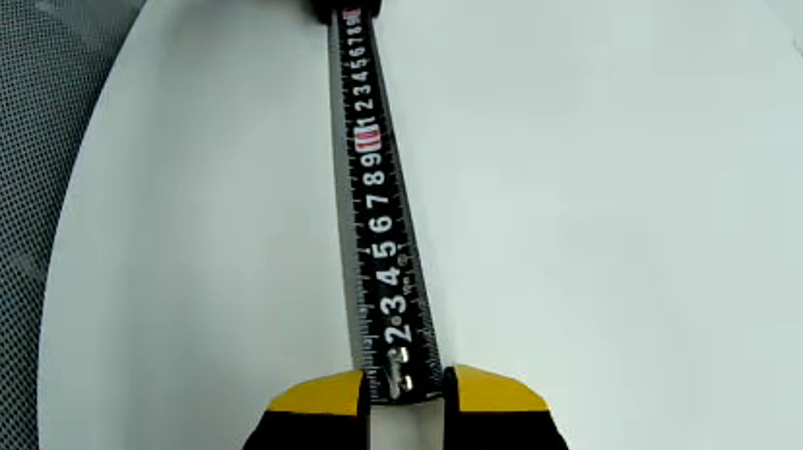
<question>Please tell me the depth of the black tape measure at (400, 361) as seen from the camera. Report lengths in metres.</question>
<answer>0.117 m.</answer>
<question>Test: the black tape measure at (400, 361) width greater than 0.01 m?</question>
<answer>Yes.</answer>
